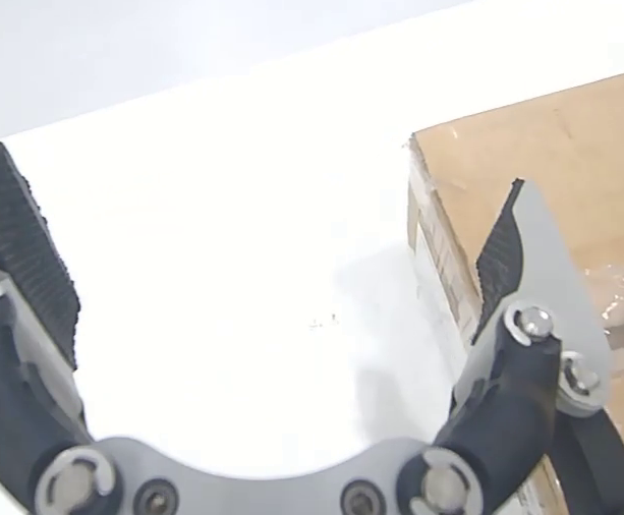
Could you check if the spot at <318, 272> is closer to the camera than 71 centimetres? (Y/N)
Y
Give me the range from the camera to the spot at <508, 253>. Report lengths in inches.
Somewhere near 4.4 inches.
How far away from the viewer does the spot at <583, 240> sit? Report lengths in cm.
Depth: 23.3 centimetres.
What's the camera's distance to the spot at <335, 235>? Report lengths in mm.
The spot at <335, 235> sits about 425 millimetres away.
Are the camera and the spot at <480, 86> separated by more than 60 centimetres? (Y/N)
N
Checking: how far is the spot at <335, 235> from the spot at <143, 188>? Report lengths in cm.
It comes to 19.6 centimetres.
